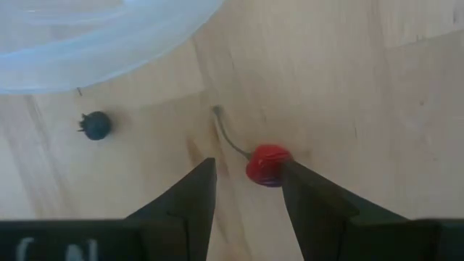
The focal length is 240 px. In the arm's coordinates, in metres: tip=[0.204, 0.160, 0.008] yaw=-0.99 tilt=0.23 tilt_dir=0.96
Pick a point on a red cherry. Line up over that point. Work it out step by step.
Red cherry: pixel (267, 163)
Going straight down, the gripper lands at: (252, 164)
Gap right in the image ≈ 0.008 m
Gap up in the image ≈ 0.001 m
Image right, in the arm's axes = (cos(yaw), sin(yaw)) = (cos(-0.99), sin(-0.99)) = (0.549, -0.836)
Image up, in the arm's axes = (-sin(yaw), cos(yaw)) = (0.836, 0.549)
Move = gap right · image right + gap up · image up = 0.008 · (0.549, -0.836) + 0.001 · (0.836, 0.549) = (0.005, -0.006) m
Goal = tip + move = (0.204, 0.160) + (0.005, -0.006) = (0.209, 0.154) m
Distance to move = √(0.005² + (-0.006)²) = 0.008 m
Lined up already (within 0.02 m)? 0.008 < 0.02, so yes
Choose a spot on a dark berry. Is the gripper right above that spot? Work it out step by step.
Dark berry: pixel (97, 125)
Going straight down, the gripper lands at: (252, 164)
Gap right in the image ≈ -0.081 m
Gap up in the image ≈ 0.019 m
Image right, in the arm's axes = (cos(yaw), sin(yaw)) = (cos(-0.99), sin(-0.99)) = (0.549, -0.836)
Image up, in the arm's axes = (-sin(yaw), cos(yaw)) = (0.836, 0.549)
Move = gap right · image right + gap up · image up = -0.081 · (0.549, -0.836) + 0.019 · (0.836, 0.549) = (-0.029, 0.078) m
Goal = tip + move = (0.204, 0.160) + (-0.029, 0.078) = (0.175, 0.238) m
Distance to move = √((-0.029)² + 0.078²) = 0.083 m
Lined up (within 0.02 m)? 0.083 ≥ 0.02, so no
